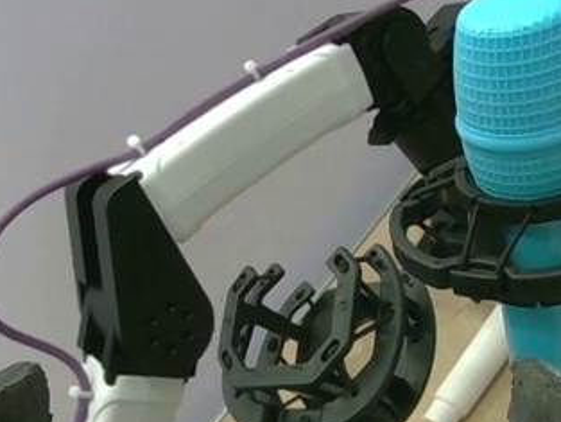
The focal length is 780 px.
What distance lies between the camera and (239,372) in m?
0.343

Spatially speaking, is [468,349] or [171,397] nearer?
[171,397]

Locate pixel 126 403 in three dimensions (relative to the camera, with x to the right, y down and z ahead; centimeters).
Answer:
(-9.8, 12.2, 48.7)

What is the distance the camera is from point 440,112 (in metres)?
0.574

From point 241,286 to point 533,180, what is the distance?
159 mm

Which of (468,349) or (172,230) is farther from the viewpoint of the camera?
(468,349)

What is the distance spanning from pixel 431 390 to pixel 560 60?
1.653ft

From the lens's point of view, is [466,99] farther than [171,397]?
No

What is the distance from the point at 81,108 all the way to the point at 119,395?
1.297 ft

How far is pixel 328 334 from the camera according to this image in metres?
0.316

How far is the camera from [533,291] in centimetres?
24.4

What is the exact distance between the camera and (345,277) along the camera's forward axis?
31.8cm

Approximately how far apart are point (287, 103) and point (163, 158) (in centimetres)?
9.2

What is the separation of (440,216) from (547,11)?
90 millimetres

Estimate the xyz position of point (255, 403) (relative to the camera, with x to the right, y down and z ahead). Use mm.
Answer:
(-11, 86, 341)

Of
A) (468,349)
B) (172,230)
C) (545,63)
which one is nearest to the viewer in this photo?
(545,63)

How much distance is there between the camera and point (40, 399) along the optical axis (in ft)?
0.458

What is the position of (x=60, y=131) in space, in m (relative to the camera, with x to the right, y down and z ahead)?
(-0.221, -0.077, 0.789)

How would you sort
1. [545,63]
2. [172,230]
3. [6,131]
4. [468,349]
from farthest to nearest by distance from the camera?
[6,131], [468,349], [172,230], [545,63]

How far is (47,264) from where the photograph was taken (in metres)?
0.787

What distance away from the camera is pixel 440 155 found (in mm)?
591

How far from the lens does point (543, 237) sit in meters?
0.259
